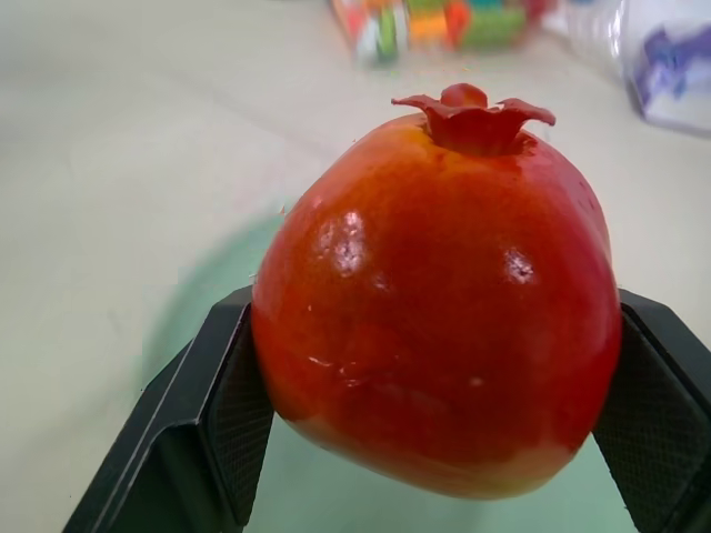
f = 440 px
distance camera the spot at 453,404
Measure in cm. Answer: 6.0 cm
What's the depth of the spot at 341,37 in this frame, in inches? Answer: 15.1 in
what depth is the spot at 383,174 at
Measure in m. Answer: 0.066 m
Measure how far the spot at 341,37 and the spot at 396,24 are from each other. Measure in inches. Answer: 2.0 in
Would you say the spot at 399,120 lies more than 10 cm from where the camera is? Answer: no
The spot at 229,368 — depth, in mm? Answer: 66 mm
